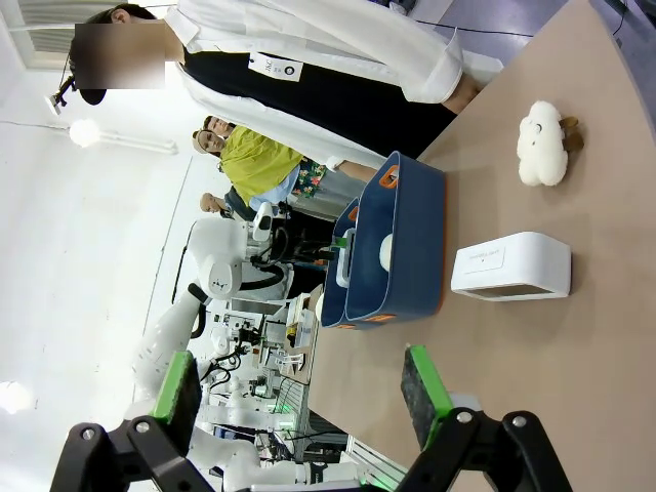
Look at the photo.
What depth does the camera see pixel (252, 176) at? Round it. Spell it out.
two hundred twenty-one centimetres
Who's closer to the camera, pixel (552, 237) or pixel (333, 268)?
pixel (552, 237)
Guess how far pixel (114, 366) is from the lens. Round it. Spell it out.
four hundred twenty centimetres
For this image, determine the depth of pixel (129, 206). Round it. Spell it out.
four hundred eighty-two centimetres
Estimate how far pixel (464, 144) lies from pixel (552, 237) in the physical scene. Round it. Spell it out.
twenty-eight centimetres
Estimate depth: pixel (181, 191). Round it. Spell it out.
five hundred twenty-four centimetres
